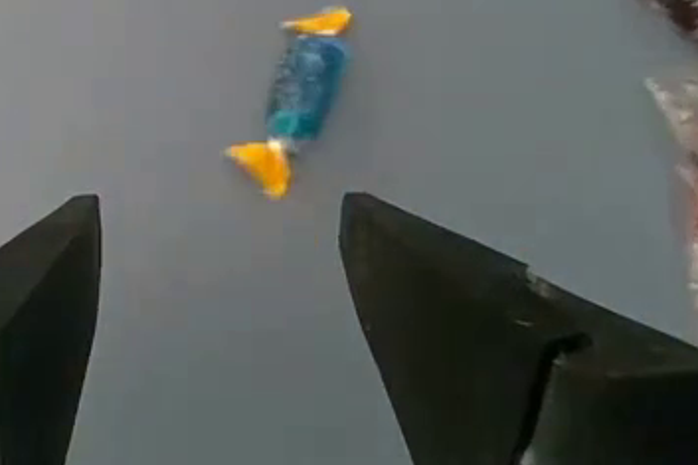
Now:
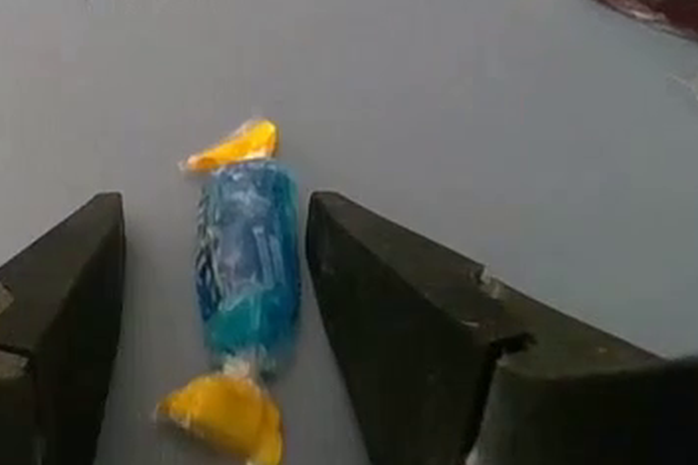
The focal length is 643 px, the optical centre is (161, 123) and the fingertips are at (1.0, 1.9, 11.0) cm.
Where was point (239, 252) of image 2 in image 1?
[297, 87]
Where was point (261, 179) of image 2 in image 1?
[326, 50]
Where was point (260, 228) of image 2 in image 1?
[313, 78]
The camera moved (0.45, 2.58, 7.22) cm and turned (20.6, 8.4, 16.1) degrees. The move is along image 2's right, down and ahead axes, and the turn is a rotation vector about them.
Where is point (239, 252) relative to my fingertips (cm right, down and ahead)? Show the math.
Match in image 1: (297, 87)
Lens distortion: small
Without the rotation = (297, 87) rotated by (-20.6, -8.4, -16.1) degrees = (222, 296)
Disparity in y = 296 - 252 = 44 px
Pixels from centre = 296 - 123 = 173 px
Depth = (focal length · move down - pixels from centre · move ahead) / disparity = (643 · 2.58 - 173 · 7.22) / 44 = (1658.94 - 1249.06) / 44 = 409.88 / 44 = 9.3 cm
Right of the camera = (x - centre x) · depth / focal length = (239 - 161) · 9.3 / 643 = 1.1 cm
Down from the camera = (y - centre y) · depth / focal length = (252 - 123) · 9.3 / 643 = 1.9 cm
From the fingertips = (right, down, depth) - fingertips = (1.1, 1.9, 9.3) - (1.0, 1.9, 11.0) = (0.1, 0.0, -1.7) cm
Between the fingers? yes
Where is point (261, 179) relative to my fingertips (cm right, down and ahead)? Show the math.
Match in image 1: (326, 50)
Lens distortion: small
Without the rotation = (326, 50) rotated by (-20.6, -8.4, -16.1) degrees = (237, 251)
Disparity in y = 251 - 179 = 72 px
Pixels from centre = 251 - 123 = 128 px
Depth = (focal length · move down - pixels from centre · move ahead) / disparity = (643 · 2.58 - 128 · 7.22) / 72 = (1658.94 - 924.16) / 72 = 734.78 / 72 = 10.2 cm
Right of the camera = (x - centre x) · depth / focal length = (261 - 161) · 10.2 / 643 = 1.6 cm
Down from the camera = (y - centre y) · depth / focal length = (179 - 123) · 10.2 / 643 = 0.9 cm
From the fingertips = (right, down, depth) - fingertips = (1.6, 0.9, 10.2) - (1.0, 1.9, 11.0) = (0.6, -1.0, -0.8) cm
Between the fingers? maybe
